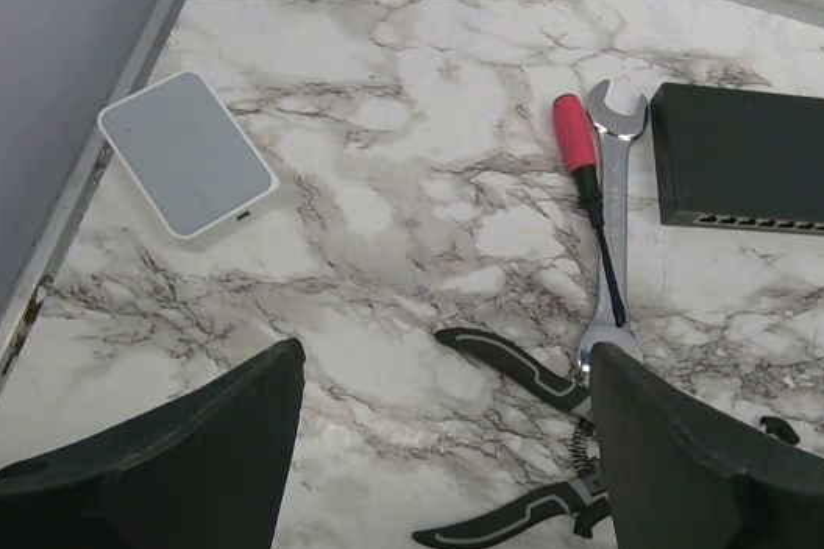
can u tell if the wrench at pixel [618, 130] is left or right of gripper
From what I can see, right.
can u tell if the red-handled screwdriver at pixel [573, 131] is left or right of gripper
From what I can see, right.
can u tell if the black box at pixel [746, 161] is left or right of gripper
From what I can see, right.
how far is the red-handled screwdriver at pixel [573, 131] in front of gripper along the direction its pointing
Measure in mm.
The red-handled screwdriver at pixel [573, 131]: 263 millimetres.
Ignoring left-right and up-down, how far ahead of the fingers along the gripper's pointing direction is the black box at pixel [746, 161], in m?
About 0.247 metres along the axis.
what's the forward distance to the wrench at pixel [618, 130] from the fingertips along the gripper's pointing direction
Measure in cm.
About 27.7 centimetres along the axis.
